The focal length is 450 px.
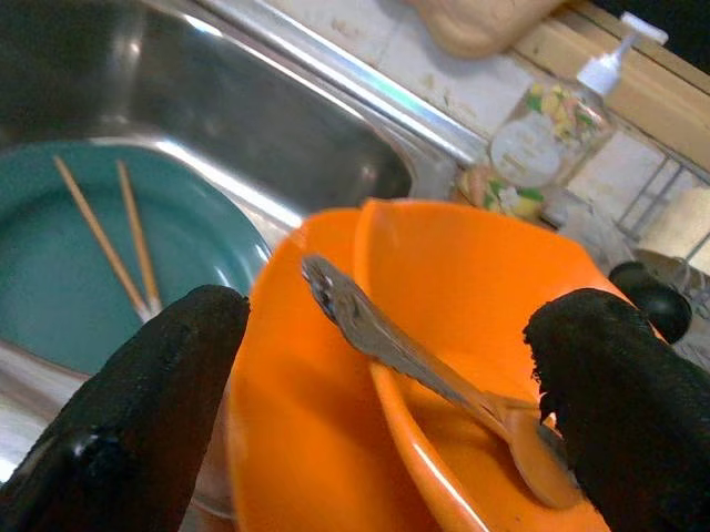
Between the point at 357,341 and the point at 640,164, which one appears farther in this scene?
the point at 640,164

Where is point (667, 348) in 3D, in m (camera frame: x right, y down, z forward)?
(0.051, 0.014, 0.072)

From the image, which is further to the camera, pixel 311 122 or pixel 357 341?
pixel 311 122

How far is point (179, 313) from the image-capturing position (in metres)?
0.081

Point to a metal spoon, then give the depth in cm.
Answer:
(404, 356), 12.2 cm

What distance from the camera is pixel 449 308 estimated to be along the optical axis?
0.698 feet

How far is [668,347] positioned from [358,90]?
46.2cm

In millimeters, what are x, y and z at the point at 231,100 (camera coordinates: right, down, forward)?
(-130, -171, 477)

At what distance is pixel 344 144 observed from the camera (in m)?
0.458

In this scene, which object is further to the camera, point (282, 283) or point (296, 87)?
point (296, 87)

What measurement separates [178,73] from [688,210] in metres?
0.514

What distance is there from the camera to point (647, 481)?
0.065 metres

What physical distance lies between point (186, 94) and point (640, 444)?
510mm

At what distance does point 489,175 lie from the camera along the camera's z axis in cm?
41.0

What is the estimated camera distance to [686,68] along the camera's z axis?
1.593 ft

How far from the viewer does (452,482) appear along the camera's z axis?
9.8 cm

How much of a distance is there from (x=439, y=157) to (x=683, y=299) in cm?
24.9

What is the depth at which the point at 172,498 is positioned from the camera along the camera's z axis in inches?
2.75
